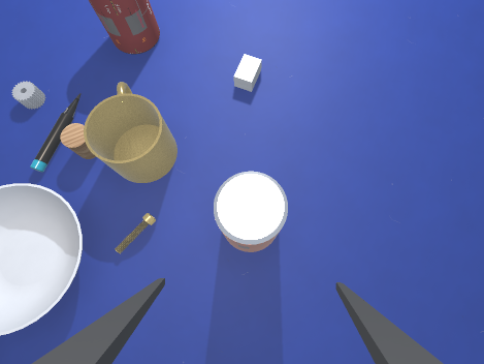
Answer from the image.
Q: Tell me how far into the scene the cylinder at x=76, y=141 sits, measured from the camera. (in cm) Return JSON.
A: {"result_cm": 39.8}
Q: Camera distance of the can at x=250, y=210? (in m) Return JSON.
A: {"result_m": 0.295}
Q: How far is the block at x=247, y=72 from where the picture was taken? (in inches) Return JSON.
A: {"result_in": 17.4}
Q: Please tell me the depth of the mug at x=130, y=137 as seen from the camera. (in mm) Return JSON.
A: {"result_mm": 438}
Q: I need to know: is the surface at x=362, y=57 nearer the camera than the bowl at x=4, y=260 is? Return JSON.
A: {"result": false}
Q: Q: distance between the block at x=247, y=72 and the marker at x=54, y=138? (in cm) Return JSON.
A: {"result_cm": 28.3}
